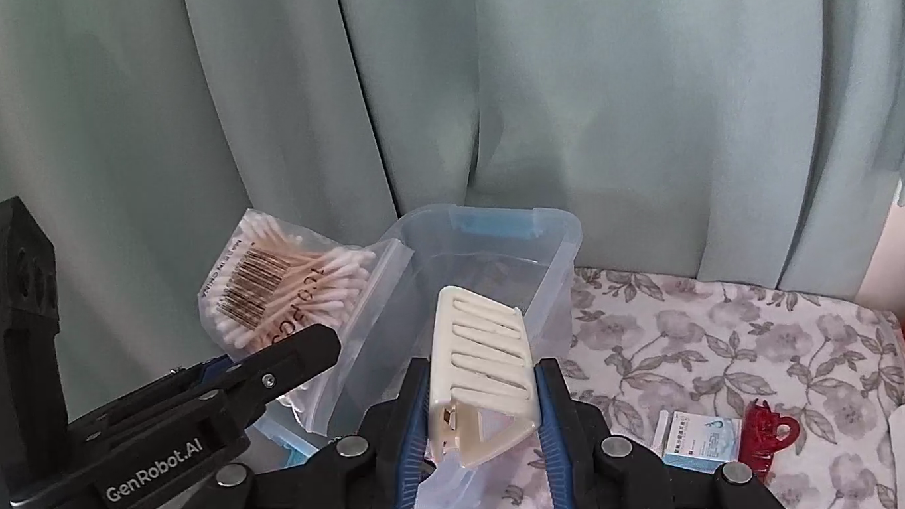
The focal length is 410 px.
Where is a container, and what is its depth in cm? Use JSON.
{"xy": [553, 285], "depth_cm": 31.6}
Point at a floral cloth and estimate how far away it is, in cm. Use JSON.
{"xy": [702, 345], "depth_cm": 40.9}
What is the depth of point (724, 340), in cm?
40.4
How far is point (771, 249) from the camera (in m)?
0.380
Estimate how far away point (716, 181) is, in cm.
36.2
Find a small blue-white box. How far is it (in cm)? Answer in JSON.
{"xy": [696, 435], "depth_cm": 30.8}
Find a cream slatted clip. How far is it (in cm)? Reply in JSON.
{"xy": [477, 358], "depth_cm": 11.6}
